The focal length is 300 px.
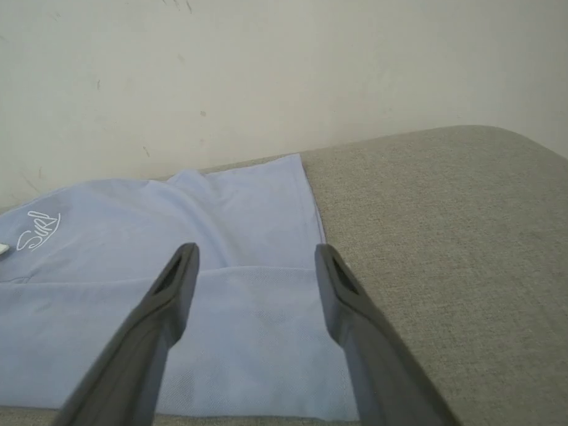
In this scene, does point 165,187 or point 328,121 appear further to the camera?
point 328,121

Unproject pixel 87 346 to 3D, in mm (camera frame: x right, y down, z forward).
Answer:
(-138, 95, 201)

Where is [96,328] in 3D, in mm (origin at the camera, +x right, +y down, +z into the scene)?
(-139, 86, 213)

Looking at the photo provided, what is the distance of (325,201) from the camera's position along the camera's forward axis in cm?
31.2

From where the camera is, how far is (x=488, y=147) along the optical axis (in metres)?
0.378

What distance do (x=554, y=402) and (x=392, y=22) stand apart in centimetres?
48.3

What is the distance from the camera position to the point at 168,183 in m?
0.388

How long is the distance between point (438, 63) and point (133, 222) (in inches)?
20.05

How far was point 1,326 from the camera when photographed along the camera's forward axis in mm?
222

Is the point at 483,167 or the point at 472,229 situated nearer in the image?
the point at 472,229

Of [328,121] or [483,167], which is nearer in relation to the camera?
[483,167]

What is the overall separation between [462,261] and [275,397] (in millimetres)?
164

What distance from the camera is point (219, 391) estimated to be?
0.176 metres

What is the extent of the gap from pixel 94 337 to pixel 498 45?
0.651 m

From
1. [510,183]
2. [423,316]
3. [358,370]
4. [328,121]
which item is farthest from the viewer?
[328,121]

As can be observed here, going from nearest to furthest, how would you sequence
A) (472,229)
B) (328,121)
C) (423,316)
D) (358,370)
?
(358,370) < (423,316) < (472,229) < (328,121)

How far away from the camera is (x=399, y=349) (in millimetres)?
70

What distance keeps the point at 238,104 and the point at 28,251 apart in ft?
1.204

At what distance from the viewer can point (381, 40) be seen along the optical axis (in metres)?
0.472

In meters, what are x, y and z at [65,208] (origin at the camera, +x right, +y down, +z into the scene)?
(-0.266, -0.005, 0.346)

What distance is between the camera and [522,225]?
25.8 centimetres

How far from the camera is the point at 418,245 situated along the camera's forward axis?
249 mm

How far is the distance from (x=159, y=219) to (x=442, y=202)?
278 mm
